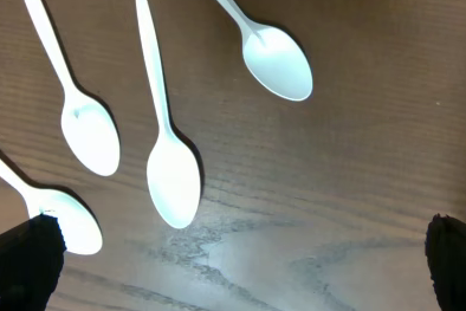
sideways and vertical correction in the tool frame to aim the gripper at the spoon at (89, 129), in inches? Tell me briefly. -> You'd move 4.4 in to the left and 2.8 in down.
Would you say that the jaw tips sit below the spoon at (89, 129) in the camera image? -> Yes.
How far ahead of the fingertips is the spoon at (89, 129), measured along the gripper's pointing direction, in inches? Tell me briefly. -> About 6.8 in along the axis.
